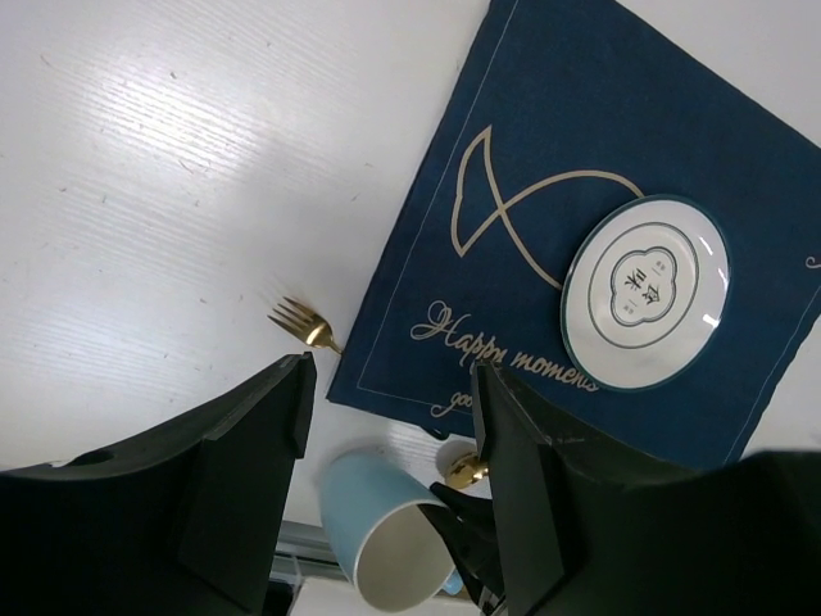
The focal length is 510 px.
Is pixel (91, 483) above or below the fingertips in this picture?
Below.

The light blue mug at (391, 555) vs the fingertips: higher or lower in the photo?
Lower.

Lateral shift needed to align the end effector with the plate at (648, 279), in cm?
22.0 cm to the right.

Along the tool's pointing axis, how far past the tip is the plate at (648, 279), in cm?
23.3 cm.

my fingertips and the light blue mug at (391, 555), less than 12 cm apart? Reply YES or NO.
NO.

